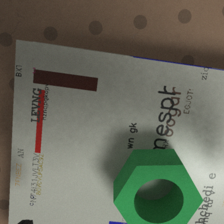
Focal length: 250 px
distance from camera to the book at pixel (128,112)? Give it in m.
~0.133m
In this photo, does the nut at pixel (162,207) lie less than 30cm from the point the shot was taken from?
yes
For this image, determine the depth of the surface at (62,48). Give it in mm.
~126mm
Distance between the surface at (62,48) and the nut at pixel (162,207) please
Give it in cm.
~9.9cm
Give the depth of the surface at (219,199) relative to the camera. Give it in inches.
~5.7in
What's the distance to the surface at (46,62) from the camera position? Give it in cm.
~12.8cm
